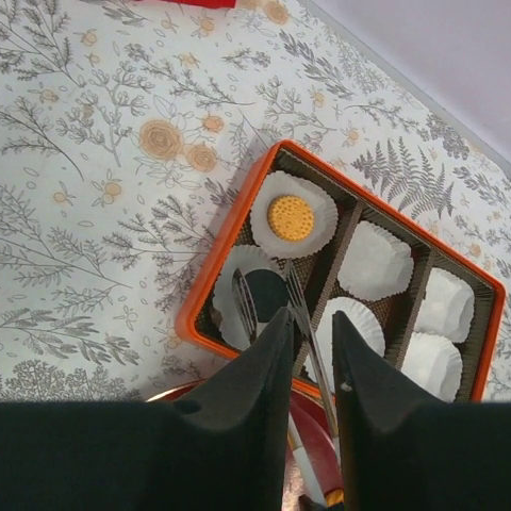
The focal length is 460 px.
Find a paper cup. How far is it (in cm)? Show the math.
Position in the image: (325, 208)
Edges: (280, 258), (307, 180)
Apparent size = sqrt((307 - 280)^2 + (258 - 180)^2) = 83 px
Real size ≈ 8.7 cm
Depth = focal length * real size / apparent size = 460 * 8.7 / 83 = 48.2 cm
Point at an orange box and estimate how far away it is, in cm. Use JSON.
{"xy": [216, 256], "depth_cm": 38.9}
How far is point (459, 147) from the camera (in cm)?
62.3
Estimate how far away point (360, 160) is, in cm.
53.7
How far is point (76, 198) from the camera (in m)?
0.384
